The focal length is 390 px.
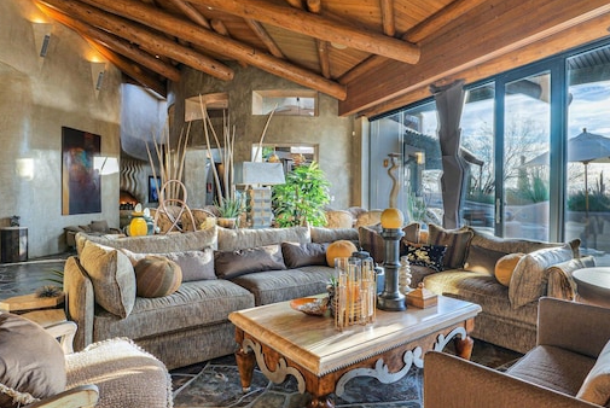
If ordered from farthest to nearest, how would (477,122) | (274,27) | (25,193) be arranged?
1. (25,193)
2. (274,27)
3. (477,122)

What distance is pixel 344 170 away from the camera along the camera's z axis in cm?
829

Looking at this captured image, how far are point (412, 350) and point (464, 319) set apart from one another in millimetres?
492

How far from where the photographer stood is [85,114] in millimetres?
8791

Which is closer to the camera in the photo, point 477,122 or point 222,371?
point 222,371

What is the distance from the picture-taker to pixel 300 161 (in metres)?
8.39

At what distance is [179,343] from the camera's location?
2779mm

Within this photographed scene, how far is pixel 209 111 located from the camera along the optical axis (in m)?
11.4

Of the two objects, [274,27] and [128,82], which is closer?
[274,27]

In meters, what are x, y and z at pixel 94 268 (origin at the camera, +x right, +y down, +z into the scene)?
(-1.36, 0.42, 2.57)

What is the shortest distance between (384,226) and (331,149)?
19.8 ft

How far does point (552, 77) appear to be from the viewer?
4.00m

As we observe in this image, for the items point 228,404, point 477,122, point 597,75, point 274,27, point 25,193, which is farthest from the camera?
point 25,193

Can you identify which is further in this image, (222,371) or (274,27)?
(274,27)

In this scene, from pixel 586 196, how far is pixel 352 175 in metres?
4.93

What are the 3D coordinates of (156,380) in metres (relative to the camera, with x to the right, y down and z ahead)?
(-0.63, 0.75, 1.68)

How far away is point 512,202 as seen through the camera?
455 cm

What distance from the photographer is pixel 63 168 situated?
822 cm

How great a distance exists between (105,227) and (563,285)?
29.8 ft

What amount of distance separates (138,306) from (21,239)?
6.00 meters

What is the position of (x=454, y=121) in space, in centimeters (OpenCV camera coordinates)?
(203, -112, 513)

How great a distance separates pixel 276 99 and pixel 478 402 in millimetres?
10215

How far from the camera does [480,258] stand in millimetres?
3578
